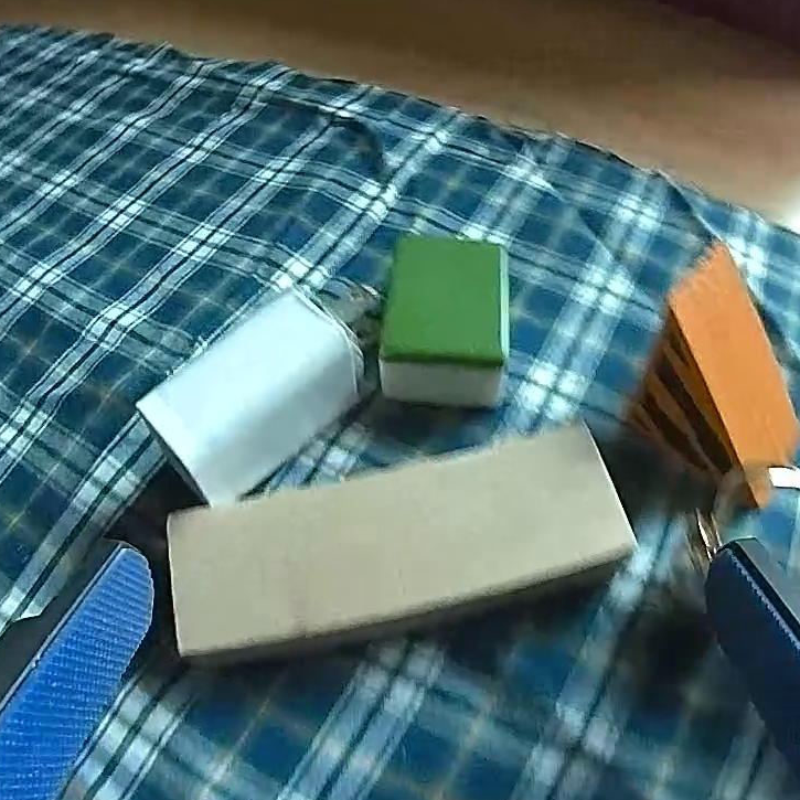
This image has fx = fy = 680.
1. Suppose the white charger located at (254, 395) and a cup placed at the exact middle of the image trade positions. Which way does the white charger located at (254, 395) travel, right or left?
right
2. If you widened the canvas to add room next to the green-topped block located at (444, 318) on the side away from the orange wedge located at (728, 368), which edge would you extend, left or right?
left
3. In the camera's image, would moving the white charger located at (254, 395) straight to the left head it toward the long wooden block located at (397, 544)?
no
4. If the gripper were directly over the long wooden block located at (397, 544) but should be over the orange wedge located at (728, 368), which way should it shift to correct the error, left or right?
right
